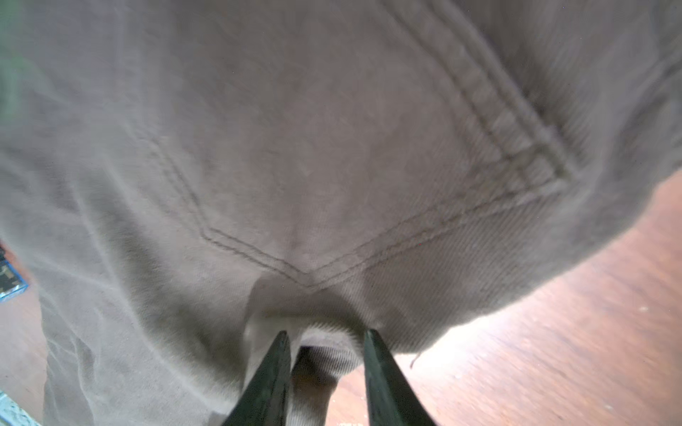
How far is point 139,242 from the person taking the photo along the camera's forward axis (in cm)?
12.8

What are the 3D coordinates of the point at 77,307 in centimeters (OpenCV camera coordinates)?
(-18.8, 6.6, 17.5)

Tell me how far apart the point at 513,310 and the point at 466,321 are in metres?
0.022

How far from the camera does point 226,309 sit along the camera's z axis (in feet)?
0.447

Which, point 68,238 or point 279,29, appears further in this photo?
point 68,238

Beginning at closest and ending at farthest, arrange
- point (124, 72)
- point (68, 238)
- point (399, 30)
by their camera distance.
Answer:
point (399, 30), point (124, 72), point (68, 238)

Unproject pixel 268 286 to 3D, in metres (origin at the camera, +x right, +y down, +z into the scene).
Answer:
(-0.034, 0.037, 0.125)

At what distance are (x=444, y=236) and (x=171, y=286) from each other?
144 mm

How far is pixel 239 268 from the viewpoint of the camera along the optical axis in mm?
124

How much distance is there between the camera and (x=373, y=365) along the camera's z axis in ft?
0.283

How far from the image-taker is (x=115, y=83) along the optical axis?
10.3cm

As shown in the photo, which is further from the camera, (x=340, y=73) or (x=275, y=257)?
(x=275, y=257)

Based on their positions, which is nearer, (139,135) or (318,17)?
(318,17)

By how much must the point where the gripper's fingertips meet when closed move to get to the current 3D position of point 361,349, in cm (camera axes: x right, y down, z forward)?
(1.3, 1.2, 2.0)

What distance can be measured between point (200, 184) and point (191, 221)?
0.020 m

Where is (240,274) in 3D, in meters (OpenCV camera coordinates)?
(-0.049, 0.031, 0.126)

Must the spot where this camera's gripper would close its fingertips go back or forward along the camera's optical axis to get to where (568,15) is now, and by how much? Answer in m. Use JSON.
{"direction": "back", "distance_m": 0.032}

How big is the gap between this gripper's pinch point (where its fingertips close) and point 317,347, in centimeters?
3.6

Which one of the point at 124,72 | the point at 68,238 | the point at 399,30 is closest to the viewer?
the point at 399,30

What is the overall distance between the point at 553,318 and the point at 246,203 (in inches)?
5.42

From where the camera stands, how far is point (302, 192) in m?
0.104

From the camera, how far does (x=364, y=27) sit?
3.04 inches

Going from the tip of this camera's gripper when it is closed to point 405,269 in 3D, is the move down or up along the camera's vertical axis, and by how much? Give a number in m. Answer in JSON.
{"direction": "up", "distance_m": 0.028}

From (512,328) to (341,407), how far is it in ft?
0.379

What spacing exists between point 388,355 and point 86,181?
0.168 meters

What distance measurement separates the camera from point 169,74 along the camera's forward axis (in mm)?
95

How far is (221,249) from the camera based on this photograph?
120 mm
